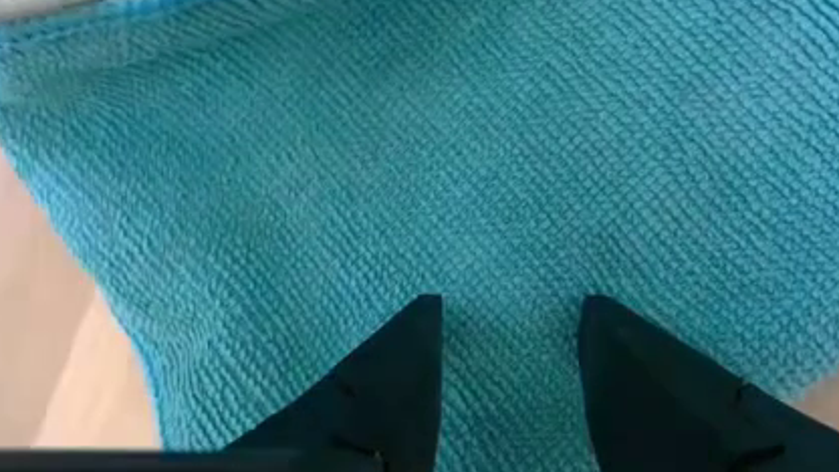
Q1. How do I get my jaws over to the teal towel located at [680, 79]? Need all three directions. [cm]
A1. For the tool tip to get to the teal towel, move it 2.8 centimeters to the right, 4.0 centimeters up and 1.4 centimeters forward.

